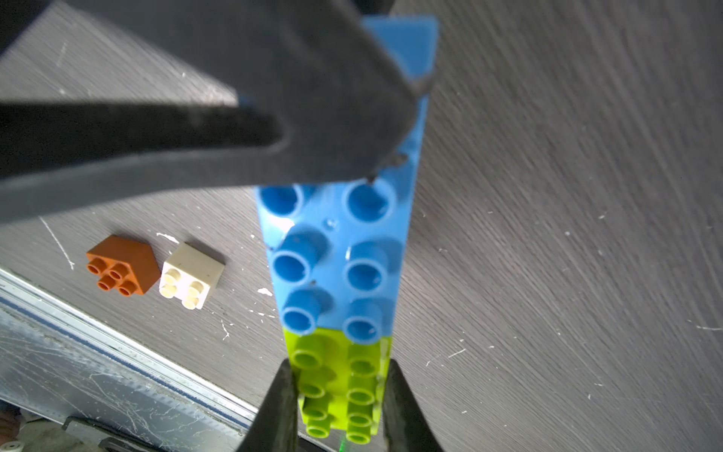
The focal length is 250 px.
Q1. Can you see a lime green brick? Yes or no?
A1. Yes

